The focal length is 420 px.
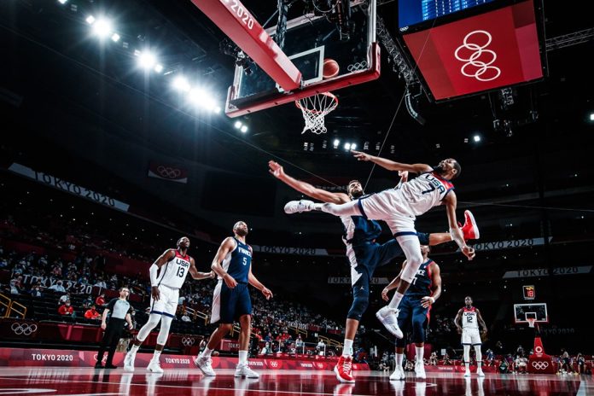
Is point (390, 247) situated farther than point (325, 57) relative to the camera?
No

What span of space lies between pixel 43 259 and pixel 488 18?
18.2 m

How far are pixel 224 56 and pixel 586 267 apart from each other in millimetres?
25911

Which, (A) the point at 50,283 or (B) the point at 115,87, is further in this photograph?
(B) the point at 115,87

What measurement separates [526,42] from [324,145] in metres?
18.2

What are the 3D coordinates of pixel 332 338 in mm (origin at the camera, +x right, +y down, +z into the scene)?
(2209, 8756, 25969)

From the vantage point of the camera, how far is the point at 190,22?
13.8m

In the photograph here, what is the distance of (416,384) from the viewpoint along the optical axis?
4738 mm

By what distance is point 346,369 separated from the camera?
451 cm

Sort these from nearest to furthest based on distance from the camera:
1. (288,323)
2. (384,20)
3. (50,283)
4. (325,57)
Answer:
(325,57) < (384,20) < (50,283) < (288,323)

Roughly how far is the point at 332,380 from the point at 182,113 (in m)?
19.7

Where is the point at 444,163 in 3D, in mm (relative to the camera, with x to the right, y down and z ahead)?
(1732, -407, 4898)

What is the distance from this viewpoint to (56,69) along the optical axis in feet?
64.7

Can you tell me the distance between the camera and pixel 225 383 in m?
3.87

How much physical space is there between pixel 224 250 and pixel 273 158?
2225 cm

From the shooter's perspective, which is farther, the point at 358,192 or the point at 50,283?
the point at 50,283

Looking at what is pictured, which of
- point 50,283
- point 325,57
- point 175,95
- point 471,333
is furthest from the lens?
point 175,95

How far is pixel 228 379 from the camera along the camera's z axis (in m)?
4.66

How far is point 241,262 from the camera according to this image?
19.0 feet

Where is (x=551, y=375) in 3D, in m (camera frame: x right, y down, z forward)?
(8.29, 5.77, 13.55)

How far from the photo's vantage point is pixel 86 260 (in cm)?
2042

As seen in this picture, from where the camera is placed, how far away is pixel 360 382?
4773mm

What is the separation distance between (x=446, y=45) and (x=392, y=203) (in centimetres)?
461
